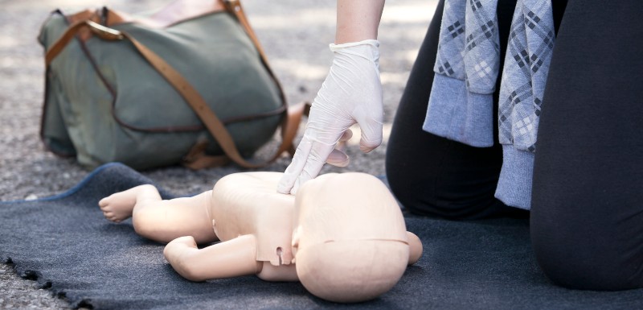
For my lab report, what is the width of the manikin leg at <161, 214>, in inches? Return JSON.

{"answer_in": 2.4}

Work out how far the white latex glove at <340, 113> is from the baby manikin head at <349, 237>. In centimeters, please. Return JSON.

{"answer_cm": 24.5}

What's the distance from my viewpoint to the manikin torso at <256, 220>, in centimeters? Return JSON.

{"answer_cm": 140.3}

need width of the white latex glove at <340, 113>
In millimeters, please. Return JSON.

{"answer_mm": 88}

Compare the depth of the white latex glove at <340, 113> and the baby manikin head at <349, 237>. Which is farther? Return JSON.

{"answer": "white latex glove"}

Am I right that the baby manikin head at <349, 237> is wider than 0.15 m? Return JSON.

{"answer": false}

